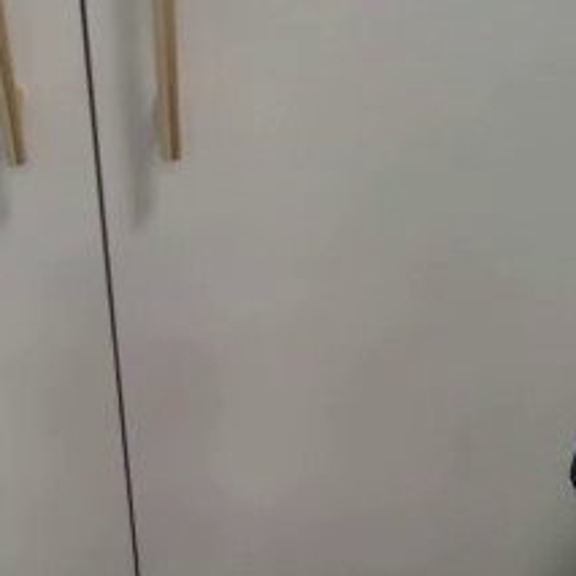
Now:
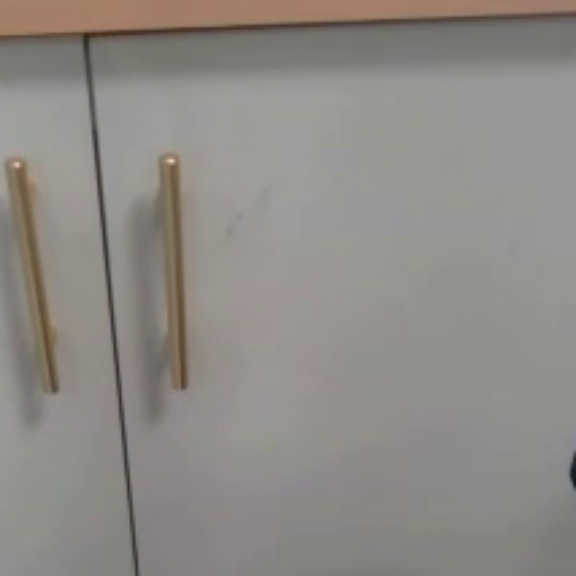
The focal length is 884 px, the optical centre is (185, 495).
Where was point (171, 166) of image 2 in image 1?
out of view
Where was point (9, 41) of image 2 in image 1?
out of view
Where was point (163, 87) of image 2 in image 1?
out of view
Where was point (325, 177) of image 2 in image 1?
out of view
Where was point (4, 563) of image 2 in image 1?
out of view
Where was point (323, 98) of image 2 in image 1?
out of view
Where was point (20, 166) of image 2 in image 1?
out of view
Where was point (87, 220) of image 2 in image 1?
out of view
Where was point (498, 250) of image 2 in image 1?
out of view
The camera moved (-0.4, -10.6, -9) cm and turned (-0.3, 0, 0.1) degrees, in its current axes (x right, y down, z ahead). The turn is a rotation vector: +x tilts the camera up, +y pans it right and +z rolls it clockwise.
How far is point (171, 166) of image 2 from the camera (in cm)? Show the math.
In image 1: out of view, so can't triangulate
Estimated depth ≈ 44.2 cm
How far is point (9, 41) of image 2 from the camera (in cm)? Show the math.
In image 1: out of view, so can't triangulate
Estimated depth ≈ 41.5 cm
